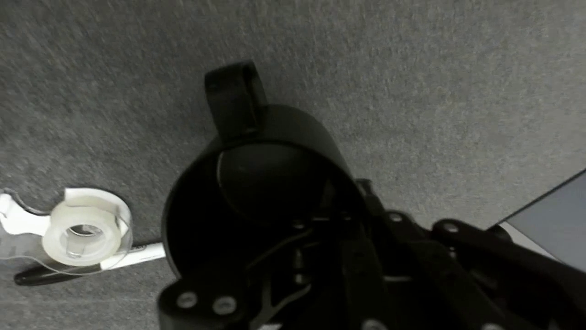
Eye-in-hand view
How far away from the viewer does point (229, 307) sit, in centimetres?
8.5 centimetres
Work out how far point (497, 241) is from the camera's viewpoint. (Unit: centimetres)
11.3 centimetres
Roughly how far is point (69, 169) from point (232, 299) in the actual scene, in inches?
7.4 inches
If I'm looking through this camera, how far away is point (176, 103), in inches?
8.7 inches
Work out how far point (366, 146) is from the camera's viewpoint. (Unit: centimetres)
29.5 centimetres
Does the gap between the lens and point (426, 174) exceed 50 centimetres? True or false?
False
